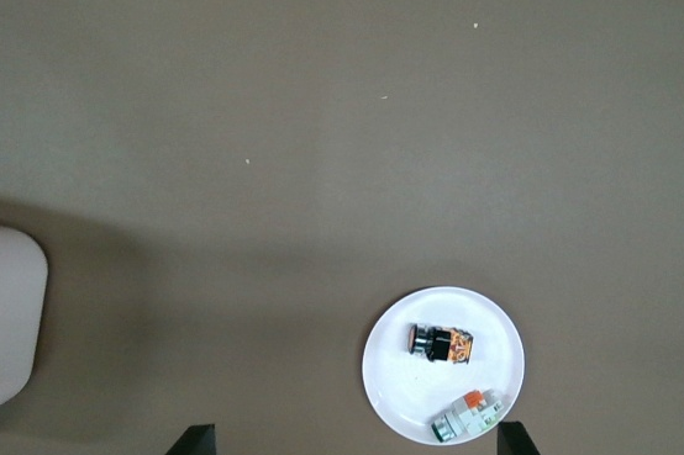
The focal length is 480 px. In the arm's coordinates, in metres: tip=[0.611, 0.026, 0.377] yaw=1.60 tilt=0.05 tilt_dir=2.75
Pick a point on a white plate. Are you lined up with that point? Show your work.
White plate: at (411, 389)
Spot straight below the gripper: (368, 286)
Offset right in the picture ~ 0.049 m
Offset up in the picture ~ -0.120 m
Picture right, in the arm's axes = (cos(yaw), sin(yaw)) = (cos(1.60), sin(1.60)) = (-0.029, 1.000)
Picture up, in the arm's axes = (-sin(yaw), cos(yaw)) = (-1.000, -0.029)
Move = offset right * picture right + offset up * picture up = 0.049 * (-0.029, 1.000) + (-0.120) * (-1.000, -0.029) = (0.119, 0.052) m
Target = tip + move = (0.611, 0.026) + (0.119, 0.052) = (0.730, 0.078) m
Length of the move = sqrt(0.119**2 + 0.052**2) = 0.130 m
Lined up (within 0.02 m)? 0.130 >= 0.02, so no
